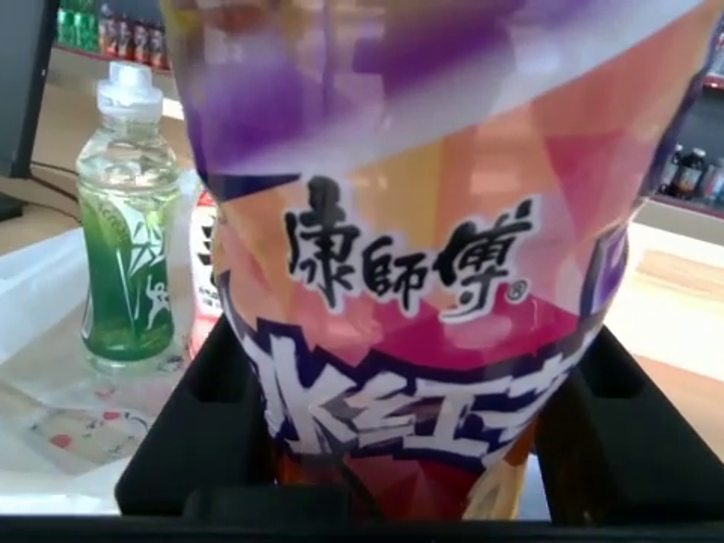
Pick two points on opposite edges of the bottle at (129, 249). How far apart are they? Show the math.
True size: about 21.9 cm
Edge pixels: (125, 63), (133, 368)
Size in the image = sqrt((133 - 125)^2 + (368 - 63)^2) = 305 px
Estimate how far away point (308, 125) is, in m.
0.051
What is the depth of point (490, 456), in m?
0.079
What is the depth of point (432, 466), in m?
0.078
